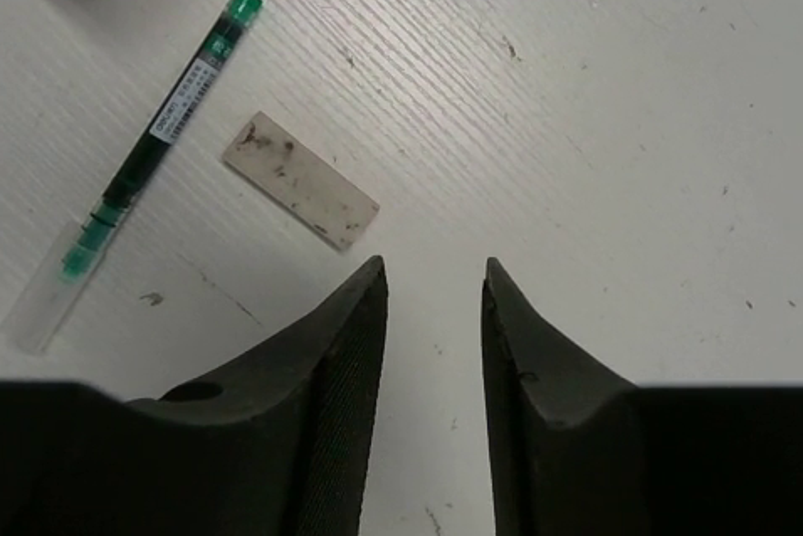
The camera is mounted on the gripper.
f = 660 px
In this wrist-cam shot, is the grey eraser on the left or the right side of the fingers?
left
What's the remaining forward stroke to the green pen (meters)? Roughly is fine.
around 0.07 metres
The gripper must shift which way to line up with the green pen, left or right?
left
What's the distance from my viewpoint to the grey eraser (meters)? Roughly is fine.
around 0.23 metres
